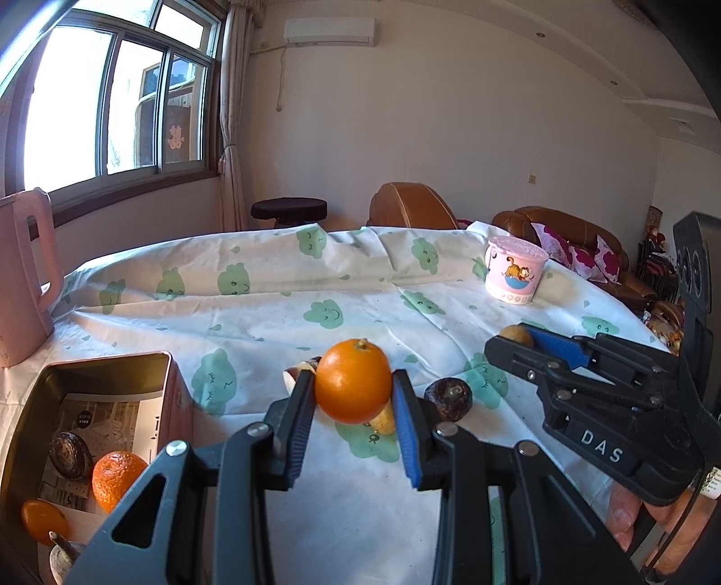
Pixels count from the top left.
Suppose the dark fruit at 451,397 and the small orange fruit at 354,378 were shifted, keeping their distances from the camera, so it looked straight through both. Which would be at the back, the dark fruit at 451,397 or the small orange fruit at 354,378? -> The dark fruit
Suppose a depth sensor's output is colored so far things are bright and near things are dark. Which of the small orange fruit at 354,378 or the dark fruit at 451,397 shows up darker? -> The small orange fruit
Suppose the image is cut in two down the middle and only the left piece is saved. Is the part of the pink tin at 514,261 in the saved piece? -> No
